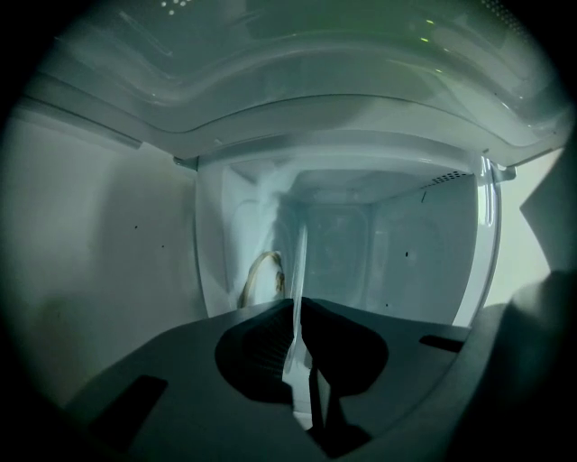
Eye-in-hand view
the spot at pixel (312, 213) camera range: 27.2 cm
